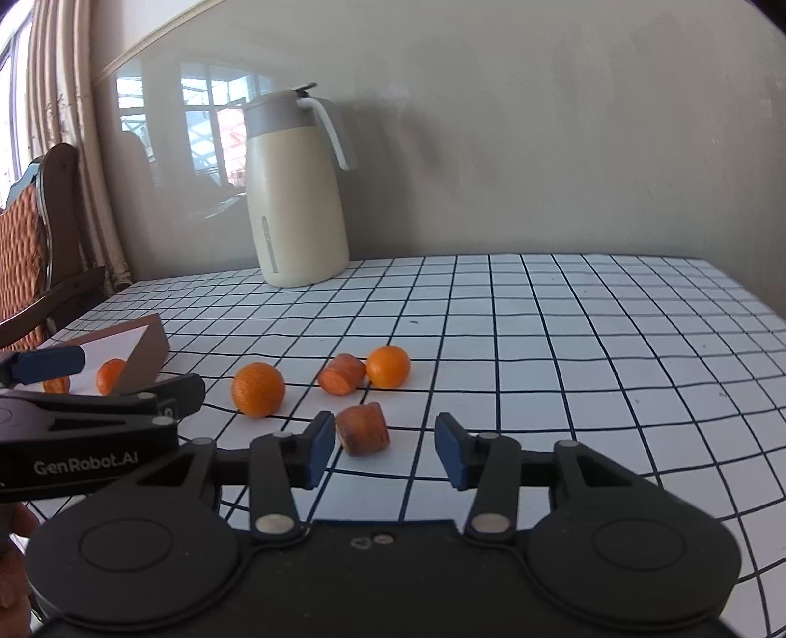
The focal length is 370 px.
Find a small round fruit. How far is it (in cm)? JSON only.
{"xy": [386, 364], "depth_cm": 25.8}
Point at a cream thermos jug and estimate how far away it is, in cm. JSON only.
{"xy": [293, 198], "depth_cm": 44.5}
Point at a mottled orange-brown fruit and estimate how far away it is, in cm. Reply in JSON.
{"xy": [258, 384], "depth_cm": 24.0}
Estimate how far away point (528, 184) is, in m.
0.49
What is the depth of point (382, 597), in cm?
4.2
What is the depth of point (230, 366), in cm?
33.0
